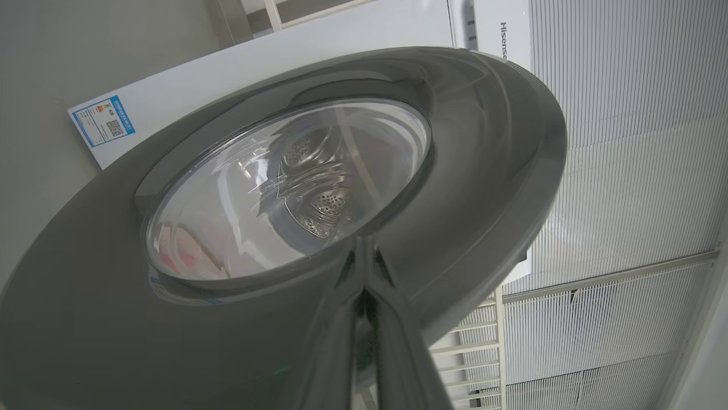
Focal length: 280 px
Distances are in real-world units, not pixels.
(1) Length of the straight line joining the point at 78,182 and the point at 77,135?
Solution: The actual distance between the point at 78,182 and the point at 77,135 is close to 9.0cm.
(2) please estimate depth for the point at 77,135
Solution: The picture puts the point at 77,135 at a depth of 48.1cm.
(3) Judging by depth only, is the point at 224,76 nearer to the viewer than the point at 476,14? Yes or no?
Solution: No.
(4) Could you figure out which of the point at 78,182 and the point at 483,45 is farther away?
Solution: As for the point at 78,182 and the point at 483,45, the farther away is the point at 78,182.
(5) Quick one: depth of the point at 393,31?
Solution: From the lens, the point at 393,31 is about 42.5cm away.
(6) Compute the depth of the point at 105,115 in camera coordinates.
Solution: The point at 105,115 appears at a camera distance of 46.8cm.
